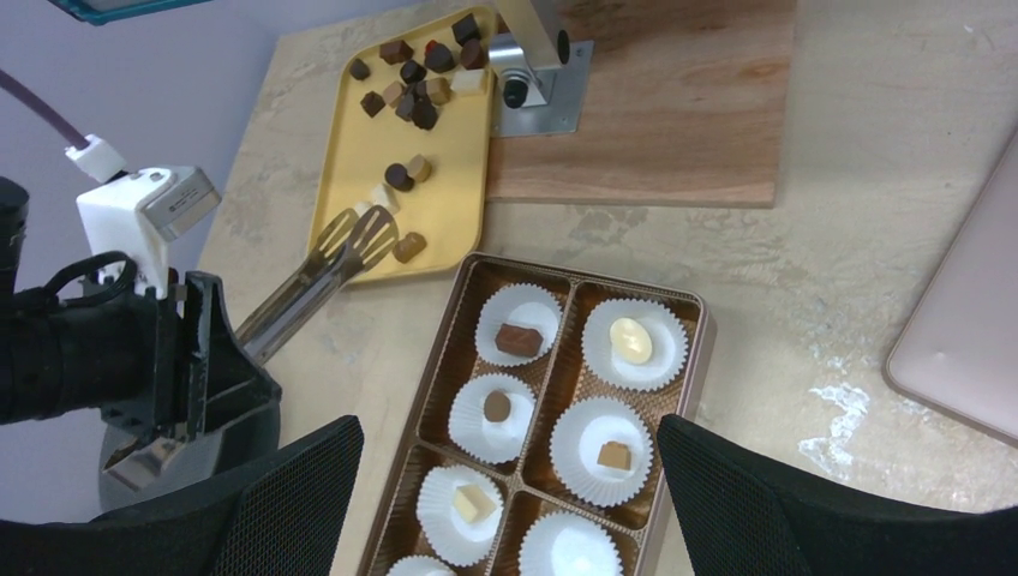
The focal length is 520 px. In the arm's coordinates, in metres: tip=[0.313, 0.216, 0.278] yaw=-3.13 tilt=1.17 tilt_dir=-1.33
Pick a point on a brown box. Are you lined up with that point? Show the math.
Brown box: at (702, 348)
Going straight down, the gripper lands at: (683, 467)
Error right in the picture ≈ 0.028 m
Error up in the picture ≈ 0.074 m
Picture right, in the arm's axes = (cos(yaw), sin(yaw)) = (cos(-3.13), sin(-3.13)) = (-1.000, -0.012)
Picture up, in the arm's axes = (-sin(yaw), cos(yaw)) = (0.012, -1.000)
Move = error right × picture right + error up × picture up = 0.028 × (-1.000, -0.012) + 0.074 × (0.012, -1.000) = (-0.027, -0.074) m
Target = tip + move = (0.313, 0.216) + (-0.027, -0.074) = (0.286, 0.142) m
Distance to move = √((-0.027)² + (-0.074)²) = 0.079 m
Lined up (within 0.02 m)? 0.079 ≥ 0.02, so no
